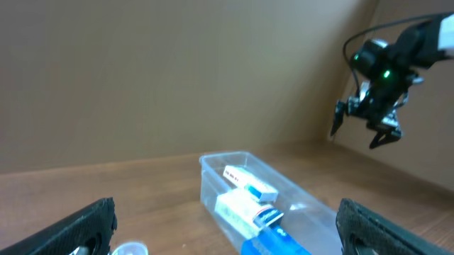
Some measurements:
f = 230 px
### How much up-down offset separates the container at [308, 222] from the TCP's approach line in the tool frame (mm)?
down by 246 mm

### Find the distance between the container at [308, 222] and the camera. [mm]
392 mm

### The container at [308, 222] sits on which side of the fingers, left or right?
right

